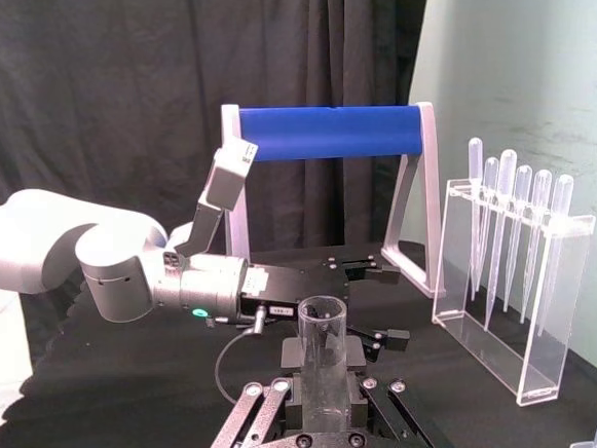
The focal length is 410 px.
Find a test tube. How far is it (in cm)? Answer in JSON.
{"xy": [322, 313], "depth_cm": 15.2}
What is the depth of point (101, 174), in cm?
120.5
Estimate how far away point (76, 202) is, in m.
0.42
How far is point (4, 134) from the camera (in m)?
1.18
